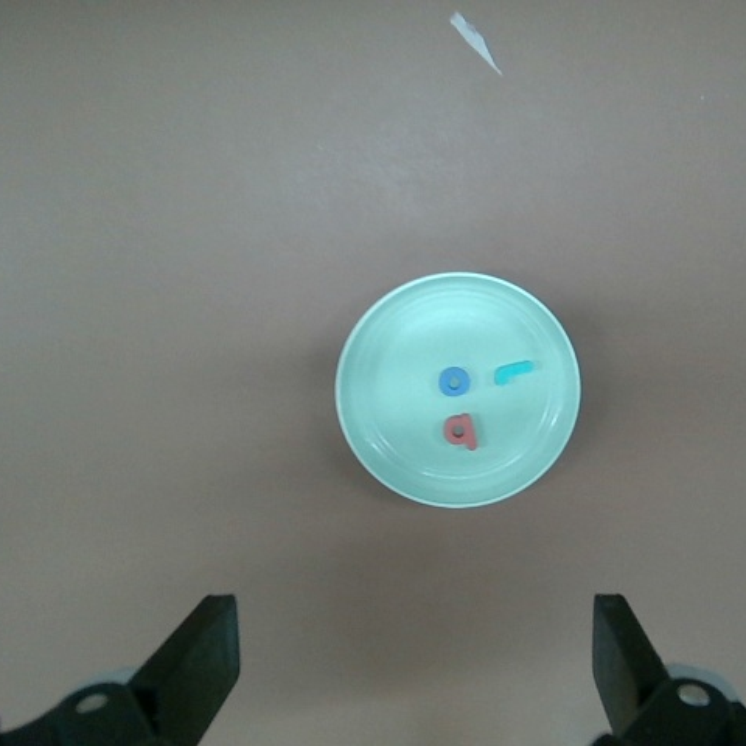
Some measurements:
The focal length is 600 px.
* **camera-to-green plate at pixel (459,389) distance:** 50.5 centimetres
* **the white scrap from gripper fingertips:** 43.4 centimetres
* **the green plate sideways distance from gripper:** right by 1.3 centimetres
